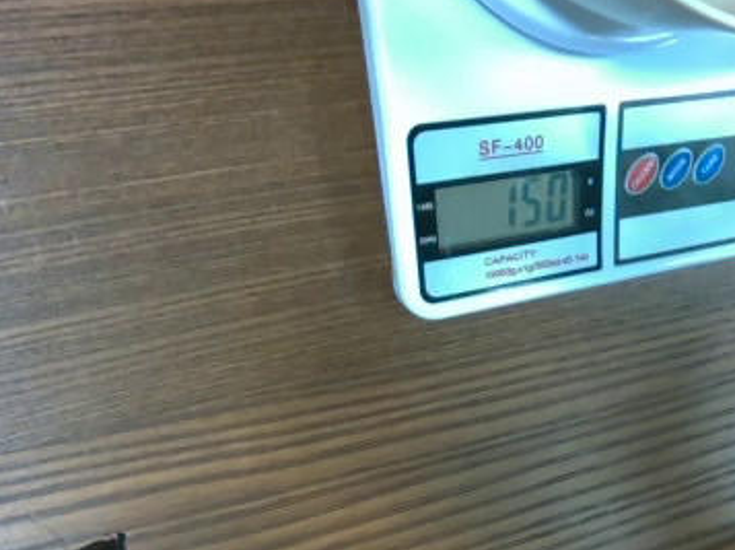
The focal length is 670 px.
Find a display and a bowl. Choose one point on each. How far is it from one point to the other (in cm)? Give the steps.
Display: pixel (511, 209), depth ≈ 21.4 cm
Bowl: pixel (657, 7), depth ≈ 13.5 cm
Offset in the image plane ≈ 3.4 cm
Depth offset = 21.4 − 13.5 = 7.9 cm
Straight-line distance = √(offset in the image plane² + depth offset²) = √(3.4² + 7.9²) = 8.6 cm
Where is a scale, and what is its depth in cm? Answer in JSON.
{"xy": [579, 128], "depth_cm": 21.3}
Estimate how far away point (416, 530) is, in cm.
25.2
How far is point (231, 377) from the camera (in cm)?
21.3
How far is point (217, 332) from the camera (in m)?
0.208
